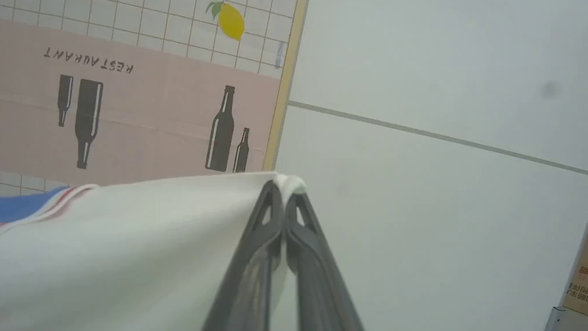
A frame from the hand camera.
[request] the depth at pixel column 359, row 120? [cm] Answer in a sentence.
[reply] Pixel column 359, row 120 sits 78.0 cm from the camera.
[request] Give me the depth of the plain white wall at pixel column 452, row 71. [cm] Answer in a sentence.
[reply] The distance between the lens and the plain white wall at pixel column 452, row 71 is 80.3 cm.
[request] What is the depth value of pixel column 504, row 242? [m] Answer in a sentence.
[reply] Looking through the camera, pixel column 504, row 242 is about 0.911 m away.
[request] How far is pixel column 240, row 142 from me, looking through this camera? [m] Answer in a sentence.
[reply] In this image, the depth of pixel column 240, row 142 is roughly 0.563 m.
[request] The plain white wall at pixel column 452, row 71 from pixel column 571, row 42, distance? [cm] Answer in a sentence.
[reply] The straight-line distance between the plain white wall at pixel column 452, row 71 and pixel column 571, row 42 is 40.4 cm.
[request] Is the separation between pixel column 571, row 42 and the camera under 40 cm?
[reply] no
